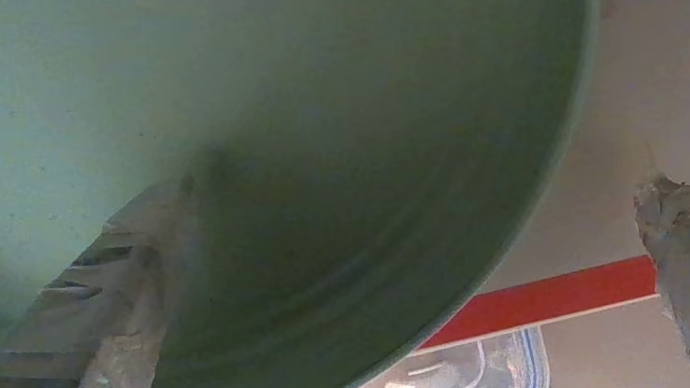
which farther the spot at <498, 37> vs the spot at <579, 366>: the spot at <579, 366>
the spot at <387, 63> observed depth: 0.153 m
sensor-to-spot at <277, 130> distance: 0.150 m
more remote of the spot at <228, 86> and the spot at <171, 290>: the spot at <228, 86>
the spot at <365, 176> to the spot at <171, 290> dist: 0.054 m
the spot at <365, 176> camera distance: 0.145 m
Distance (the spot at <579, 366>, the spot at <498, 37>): 0.278 m
